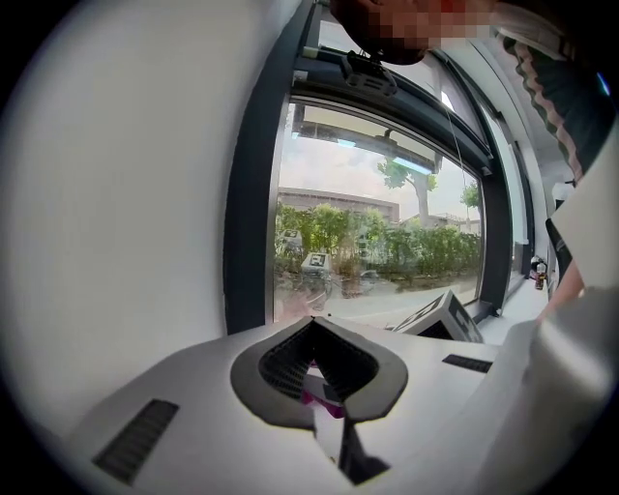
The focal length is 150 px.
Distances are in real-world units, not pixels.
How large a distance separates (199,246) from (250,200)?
0.205ft

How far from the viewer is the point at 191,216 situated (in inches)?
3.59

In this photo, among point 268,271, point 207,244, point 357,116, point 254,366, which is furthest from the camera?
point 357,116

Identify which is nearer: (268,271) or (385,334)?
(385,334)

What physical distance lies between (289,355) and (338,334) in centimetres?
3.1

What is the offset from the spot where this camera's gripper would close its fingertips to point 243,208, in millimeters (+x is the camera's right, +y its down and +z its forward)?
(-73, -91, 21)

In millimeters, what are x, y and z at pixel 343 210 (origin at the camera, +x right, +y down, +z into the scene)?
(75, -84, 318)

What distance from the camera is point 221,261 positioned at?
12.8cm

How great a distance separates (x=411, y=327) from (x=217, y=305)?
167mm

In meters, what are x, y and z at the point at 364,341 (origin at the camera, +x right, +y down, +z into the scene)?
(0.028, 0.050, 0.067)

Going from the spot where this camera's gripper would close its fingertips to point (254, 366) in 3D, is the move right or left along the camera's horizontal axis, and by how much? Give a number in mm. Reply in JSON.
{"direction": "left", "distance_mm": 32}

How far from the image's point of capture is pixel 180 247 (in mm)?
83

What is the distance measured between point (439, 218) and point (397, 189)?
0.192 metres

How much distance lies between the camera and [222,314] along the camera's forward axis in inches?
5.03

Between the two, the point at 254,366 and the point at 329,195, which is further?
the point at 329,195

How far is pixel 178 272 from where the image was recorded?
0.081 meters

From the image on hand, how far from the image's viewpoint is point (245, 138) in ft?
0.418

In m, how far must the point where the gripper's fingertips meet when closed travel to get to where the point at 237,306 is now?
0.086

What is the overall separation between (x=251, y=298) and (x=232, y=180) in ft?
0.393

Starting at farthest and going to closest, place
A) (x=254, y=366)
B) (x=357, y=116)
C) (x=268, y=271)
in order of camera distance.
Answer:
1. (x=357, y=116)
2. (x=268, y=271)
3. (x=254, y=366)

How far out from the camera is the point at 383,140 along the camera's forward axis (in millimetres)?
316

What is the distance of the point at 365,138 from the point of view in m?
0.308

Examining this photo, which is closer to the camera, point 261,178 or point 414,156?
point 261,178

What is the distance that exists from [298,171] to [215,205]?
0.724 ft

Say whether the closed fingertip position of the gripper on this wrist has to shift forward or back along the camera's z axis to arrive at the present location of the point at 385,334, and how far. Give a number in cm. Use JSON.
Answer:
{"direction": "back", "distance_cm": 3.9}

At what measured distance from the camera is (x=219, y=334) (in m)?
0.120

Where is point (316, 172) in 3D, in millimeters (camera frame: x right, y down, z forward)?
(13, -164, 298)
